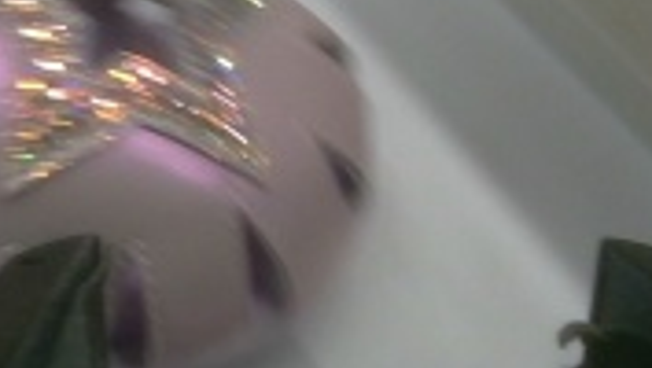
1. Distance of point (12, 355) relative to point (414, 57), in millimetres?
139
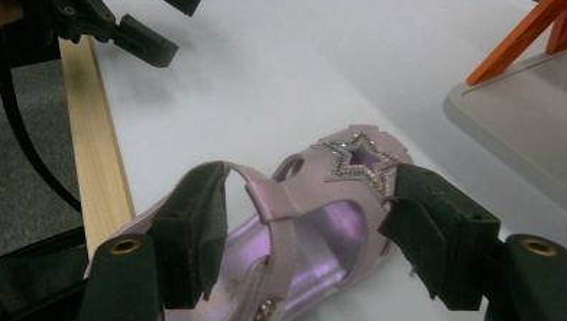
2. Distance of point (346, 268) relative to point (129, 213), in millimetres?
138
